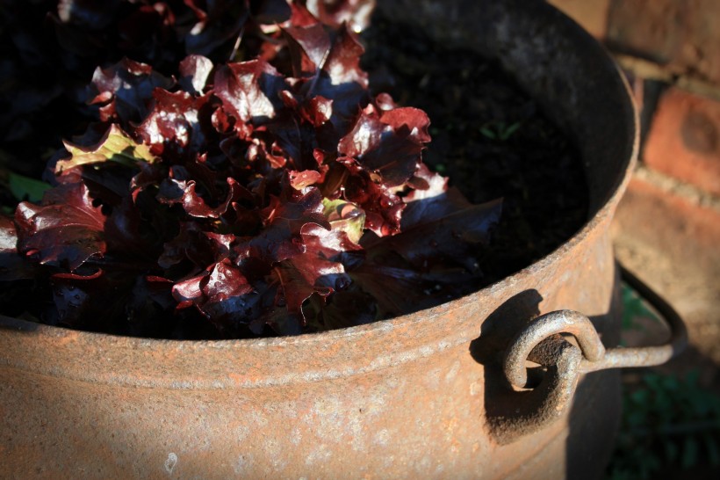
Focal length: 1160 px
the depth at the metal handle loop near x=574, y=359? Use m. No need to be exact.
0.68 meters
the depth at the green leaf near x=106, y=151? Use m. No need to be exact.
0.75 meters
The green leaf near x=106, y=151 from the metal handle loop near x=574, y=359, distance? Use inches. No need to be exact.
13 inches
